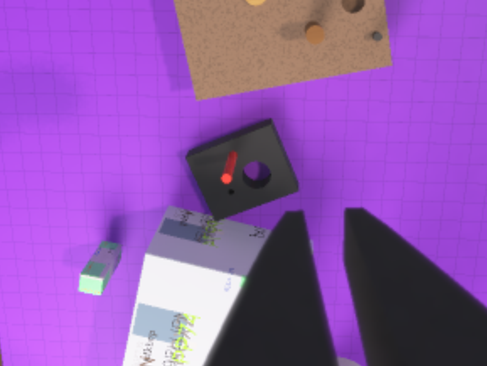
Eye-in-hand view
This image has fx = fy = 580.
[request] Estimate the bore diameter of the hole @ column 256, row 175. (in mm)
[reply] 26 millimetres
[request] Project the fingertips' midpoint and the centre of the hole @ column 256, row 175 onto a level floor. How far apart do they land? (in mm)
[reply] 116 millimetres
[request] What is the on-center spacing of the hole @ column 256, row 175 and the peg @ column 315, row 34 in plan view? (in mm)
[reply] 141 millimetres
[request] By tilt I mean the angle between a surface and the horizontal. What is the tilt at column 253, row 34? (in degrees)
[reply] 0 deg
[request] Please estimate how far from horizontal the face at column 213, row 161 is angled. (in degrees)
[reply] 0 deg
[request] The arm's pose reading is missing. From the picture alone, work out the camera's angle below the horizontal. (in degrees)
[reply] 69 deg
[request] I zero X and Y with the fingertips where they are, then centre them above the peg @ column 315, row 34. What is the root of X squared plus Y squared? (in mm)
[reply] 25 millimetres
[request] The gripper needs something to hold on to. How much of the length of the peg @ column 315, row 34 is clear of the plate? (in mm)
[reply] 38 millimetres
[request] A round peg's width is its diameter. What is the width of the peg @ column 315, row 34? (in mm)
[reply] 13 millimetres
